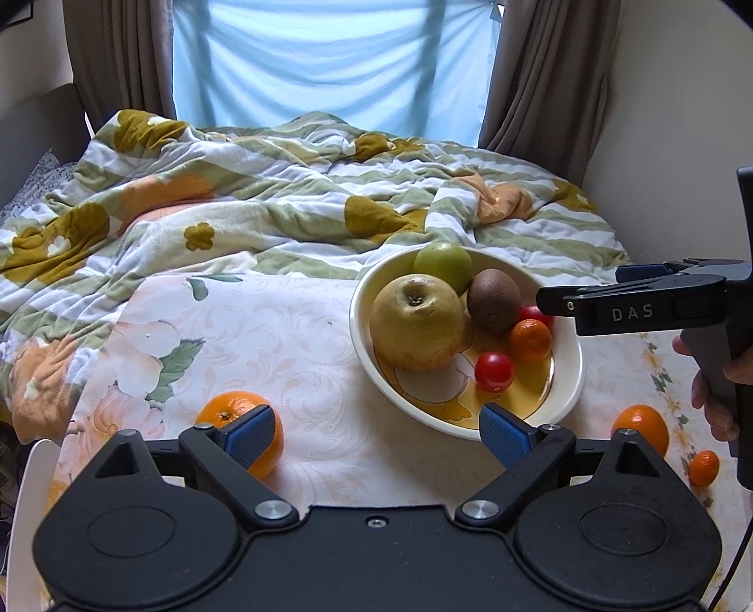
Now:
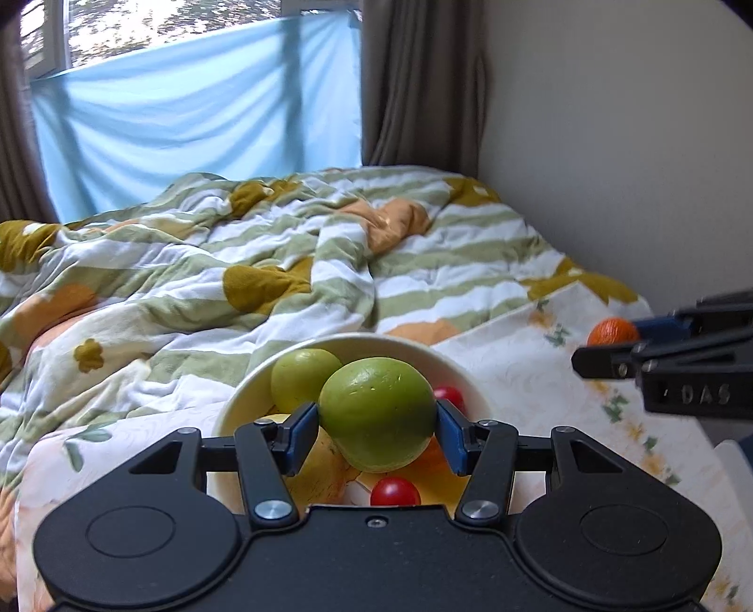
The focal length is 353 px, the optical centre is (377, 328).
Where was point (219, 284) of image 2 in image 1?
[341, 206]
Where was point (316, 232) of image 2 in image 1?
[433, 190]
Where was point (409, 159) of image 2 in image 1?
[522, 155]
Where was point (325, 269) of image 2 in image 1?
[439, 220]
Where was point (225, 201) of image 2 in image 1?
[350, 143]
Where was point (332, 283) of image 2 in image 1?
[445, 231]
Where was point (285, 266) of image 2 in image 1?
[400, 211]
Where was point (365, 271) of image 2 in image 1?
[471, 234]
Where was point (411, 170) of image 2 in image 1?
[523, 163]
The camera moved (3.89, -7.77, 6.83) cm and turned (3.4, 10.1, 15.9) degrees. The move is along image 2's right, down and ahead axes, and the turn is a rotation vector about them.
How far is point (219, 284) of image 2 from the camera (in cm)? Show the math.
Match in image 1: (341, 206)
Lens distortion: too large to triangulate
Estimated depth ≈ 58.7 cm
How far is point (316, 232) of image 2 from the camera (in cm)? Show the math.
Match in image 1: (433, 190)
Lens distortion: too large to triangulate
Estimated depth ≈ 77.7 cm
